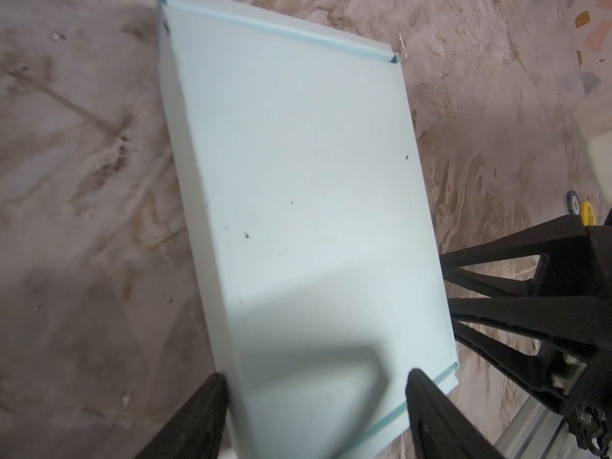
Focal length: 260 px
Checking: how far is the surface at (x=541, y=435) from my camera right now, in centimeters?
23.7 centimeters
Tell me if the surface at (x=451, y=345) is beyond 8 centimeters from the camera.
yep
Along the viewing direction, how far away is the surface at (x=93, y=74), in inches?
4.1 inches
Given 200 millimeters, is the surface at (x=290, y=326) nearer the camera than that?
yep
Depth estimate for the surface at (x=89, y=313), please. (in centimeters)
9.4 centimeters
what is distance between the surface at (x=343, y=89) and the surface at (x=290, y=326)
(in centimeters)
9.3 centimeters
